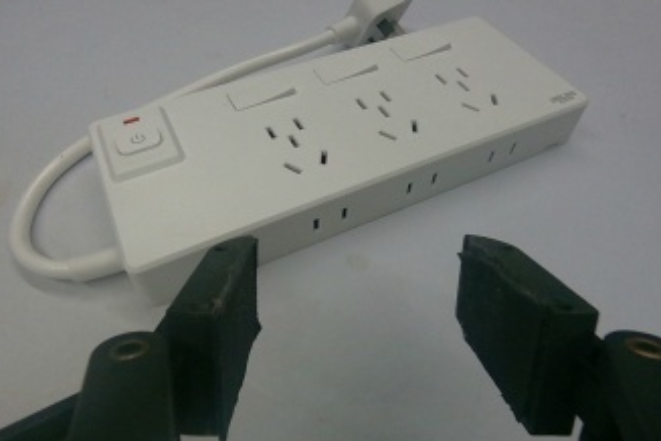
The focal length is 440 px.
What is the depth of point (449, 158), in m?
0.18
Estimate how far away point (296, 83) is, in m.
0.21
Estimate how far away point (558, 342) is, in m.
0.07
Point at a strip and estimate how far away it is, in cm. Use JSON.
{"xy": [346, 152], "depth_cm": 17.9}
